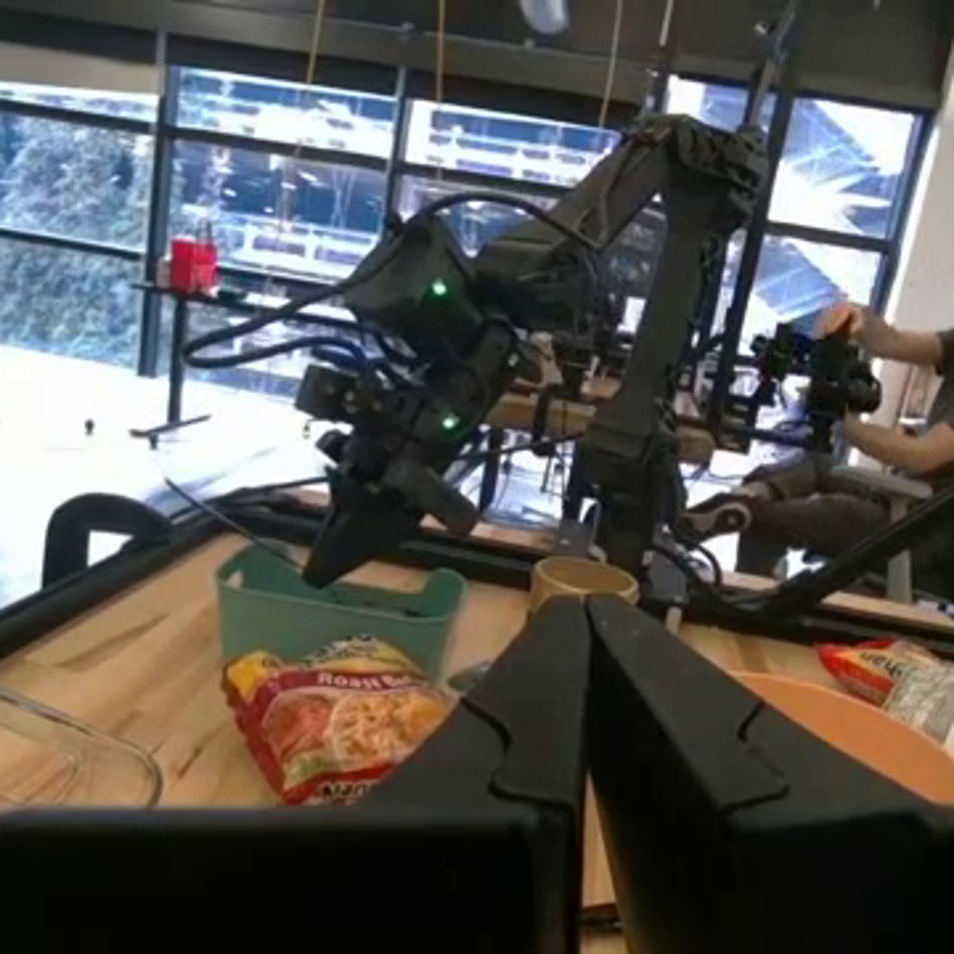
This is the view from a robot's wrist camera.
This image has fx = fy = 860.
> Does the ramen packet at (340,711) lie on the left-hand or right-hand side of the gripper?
Left.
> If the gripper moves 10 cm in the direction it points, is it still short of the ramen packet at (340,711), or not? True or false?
True.
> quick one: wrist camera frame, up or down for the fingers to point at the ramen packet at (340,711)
Down.
